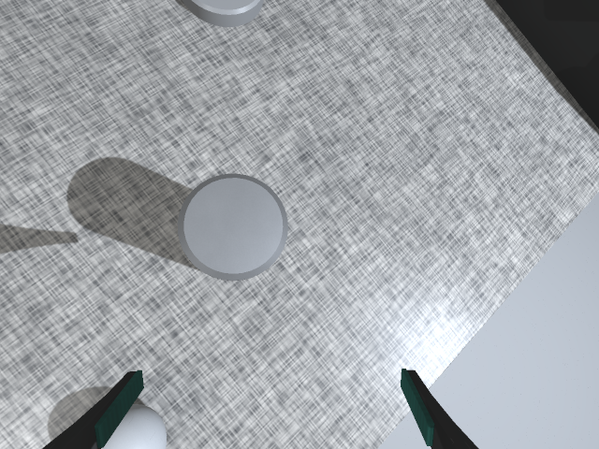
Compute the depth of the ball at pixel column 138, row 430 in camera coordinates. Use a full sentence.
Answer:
The z-distance from the camera to the ball at pixel column 138, row 430 is 9.1 inches.
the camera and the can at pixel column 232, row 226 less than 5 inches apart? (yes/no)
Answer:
no
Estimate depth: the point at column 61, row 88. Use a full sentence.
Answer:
The estimated depth of the point at column 61, row 88 from the camera is 11.9 inches.
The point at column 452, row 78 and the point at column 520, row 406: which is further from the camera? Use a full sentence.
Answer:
Of the point at column 452, row 78 and the point at column 520, row 406, the camera is farther from the point at column 520, row 406.
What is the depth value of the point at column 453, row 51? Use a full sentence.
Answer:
The distance between the lens and the point at column 453, row 51 is 16.1 inches.
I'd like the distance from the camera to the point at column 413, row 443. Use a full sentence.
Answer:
In this image, the depth of the point at column 413, row 443 is roughly 46.4 inches.
